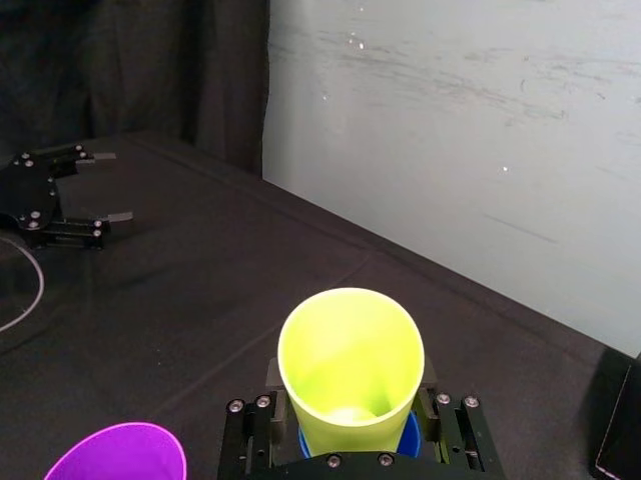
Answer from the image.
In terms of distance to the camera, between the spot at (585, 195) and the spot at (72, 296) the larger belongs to the spot at (585, 195).
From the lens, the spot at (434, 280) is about 17.5 inches away.
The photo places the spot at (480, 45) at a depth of 23.2 inches.
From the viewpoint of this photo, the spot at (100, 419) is 11.2 inches away.
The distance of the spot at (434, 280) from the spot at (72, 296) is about 14.9 inches.
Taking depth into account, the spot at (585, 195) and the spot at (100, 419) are 25.3 inches apart.
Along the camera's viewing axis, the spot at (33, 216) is 11.7 inches out.
